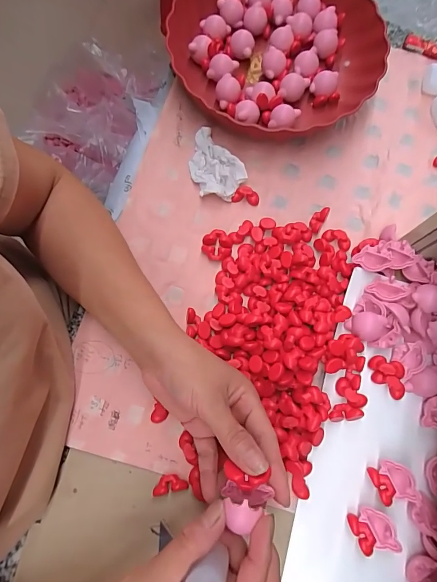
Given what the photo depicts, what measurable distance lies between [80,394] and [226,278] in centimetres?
18.2

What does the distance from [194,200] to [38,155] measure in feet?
0.52

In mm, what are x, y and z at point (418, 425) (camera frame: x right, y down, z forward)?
(188, 126, 327)

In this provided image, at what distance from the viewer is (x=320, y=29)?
42.7 centimetres

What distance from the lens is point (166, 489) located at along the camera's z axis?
1.022ft

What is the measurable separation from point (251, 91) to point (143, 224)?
197 millimetres

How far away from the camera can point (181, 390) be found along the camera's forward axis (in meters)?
0.26

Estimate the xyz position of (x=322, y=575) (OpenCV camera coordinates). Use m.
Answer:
(0.092, 0.251, 0.307)

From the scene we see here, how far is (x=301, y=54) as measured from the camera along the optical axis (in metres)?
0.41

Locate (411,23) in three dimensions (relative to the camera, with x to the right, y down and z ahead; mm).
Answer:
(243, -338, 439)

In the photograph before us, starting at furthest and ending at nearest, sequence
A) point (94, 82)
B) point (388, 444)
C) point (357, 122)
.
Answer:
point (94, 82), point (357, 122), point (388, 444)

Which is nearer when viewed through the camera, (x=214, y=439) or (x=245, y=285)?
(x=214, y=439)

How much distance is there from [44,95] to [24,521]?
109.9 centimetres

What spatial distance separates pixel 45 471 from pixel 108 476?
0.06 meters

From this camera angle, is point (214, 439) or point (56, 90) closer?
point (214, 439)

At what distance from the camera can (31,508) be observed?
0.954 feet

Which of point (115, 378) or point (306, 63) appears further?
point (306, 63)

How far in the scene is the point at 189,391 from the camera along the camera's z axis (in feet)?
0.84

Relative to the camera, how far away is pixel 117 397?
0.34m

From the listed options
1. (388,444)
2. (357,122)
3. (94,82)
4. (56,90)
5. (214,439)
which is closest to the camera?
(214,439)

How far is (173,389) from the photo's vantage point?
26.3cm

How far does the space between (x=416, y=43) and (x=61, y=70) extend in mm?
1124

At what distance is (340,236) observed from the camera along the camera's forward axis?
0.37 meters
